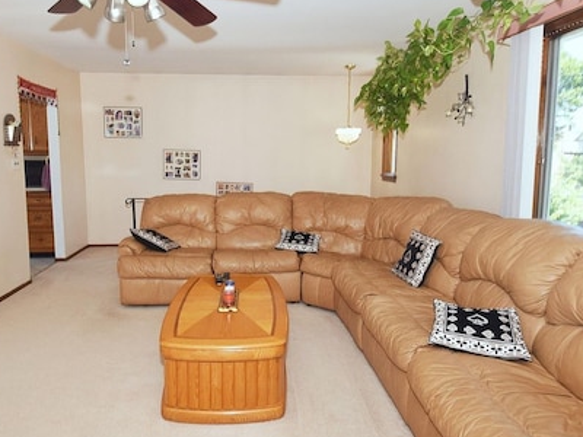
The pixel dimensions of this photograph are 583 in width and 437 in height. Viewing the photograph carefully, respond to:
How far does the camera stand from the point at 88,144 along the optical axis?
608 cm

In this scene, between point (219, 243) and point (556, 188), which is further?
point (219, 243)

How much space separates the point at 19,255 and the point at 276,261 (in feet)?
8.60

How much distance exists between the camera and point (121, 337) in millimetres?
3287

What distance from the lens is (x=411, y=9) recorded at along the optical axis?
3393 millimetres

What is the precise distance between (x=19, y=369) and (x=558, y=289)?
314 centimetres

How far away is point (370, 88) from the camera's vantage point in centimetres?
480

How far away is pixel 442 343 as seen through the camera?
2.11 metres

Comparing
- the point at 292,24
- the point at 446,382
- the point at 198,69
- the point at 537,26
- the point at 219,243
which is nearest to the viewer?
the point at 446,382

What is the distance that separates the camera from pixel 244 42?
170 inches

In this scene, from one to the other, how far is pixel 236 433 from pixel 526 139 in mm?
2620

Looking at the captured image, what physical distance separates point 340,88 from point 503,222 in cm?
399

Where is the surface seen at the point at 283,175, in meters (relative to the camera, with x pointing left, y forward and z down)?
(0.12, 6.31, -0.63)

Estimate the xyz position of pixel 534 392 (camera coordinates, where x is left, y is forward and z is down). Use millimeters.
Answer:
(-971, 1782, 698)

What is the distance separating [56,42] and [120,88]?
1.70m

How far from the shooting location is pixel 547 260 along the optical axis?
2.17 meters

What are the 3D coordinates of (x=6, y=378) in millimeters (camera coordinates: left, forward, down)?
(1762, 2663, 985)

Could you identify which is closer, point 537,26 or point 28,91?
point 537,26

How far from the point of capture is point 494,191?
11.0 ft

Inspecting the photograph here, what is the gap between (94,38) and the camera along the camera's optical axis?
4.14 meters

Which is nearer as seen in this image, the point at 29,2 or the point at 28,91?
the point at 29,2

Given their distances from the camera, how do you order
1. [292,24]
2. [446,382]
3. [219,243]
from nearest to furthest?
[446,382]
[292,24]
[219,243]

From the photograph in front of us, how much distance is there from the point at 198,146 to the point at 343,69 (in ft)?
7.38
